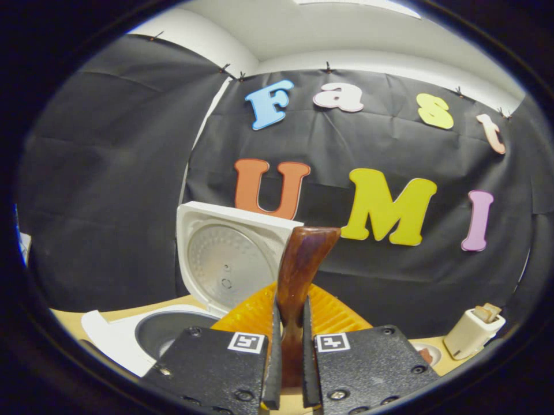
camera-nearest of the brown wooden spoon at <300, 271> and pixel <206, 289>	The brown wooden spoon at <300, 271>
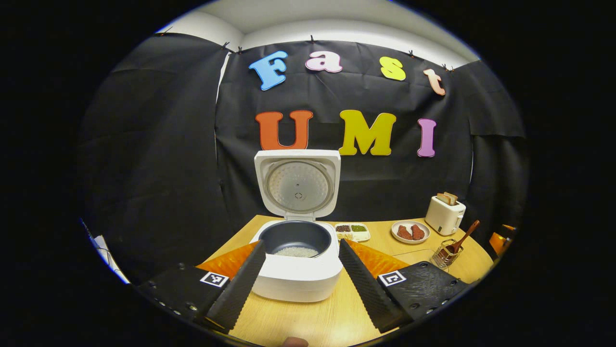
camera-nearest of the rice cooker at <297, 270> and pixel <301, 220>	The rice cooker at <297, 270>
